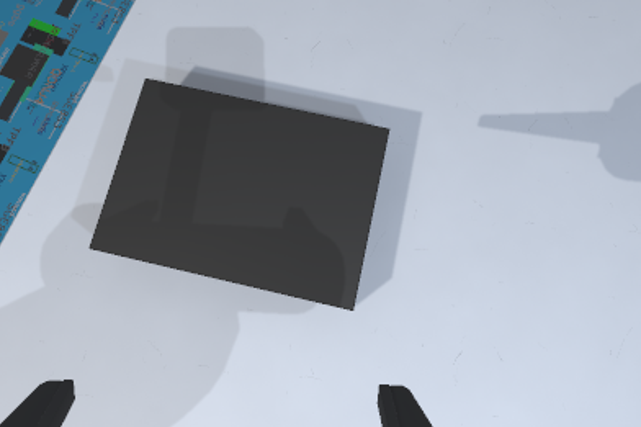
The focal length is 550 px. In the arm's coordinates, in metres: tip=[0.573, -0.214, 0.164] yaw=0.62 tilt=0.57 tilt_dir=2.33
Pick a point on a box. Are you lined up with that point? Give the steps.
Box: at (244, 193)
Where the gripper would land: (294, 332)
Error right in the picture ≈ -0.030 m
Error up in the picture ≈ 0.080 m
Picture right, in the arm's axes = (cos(yaw), sin(yaw)) = (cos(0.62), sin(0.62)) = (0.814, 0.581)
Picture up, in the arm's axes = (-sin(yaw), cos(yaw)) = (-0.581, 0.814)
Move = error right * picture right + error up * picture up = -0.030 * (0.814, 0.581) + 0.080 * (-0.581, 0.814) = (-0.071, 0.048) m
New position = tip + move = (0.573, -0.214) + (-0.071, 0.048) = (0.502, -0.166) m
Length of the move = sqrt((-0.071)^2 + 0.048^2) = 0.086 m
Lined up (within 0.02 m)? 0.086 >= 0.02, so no
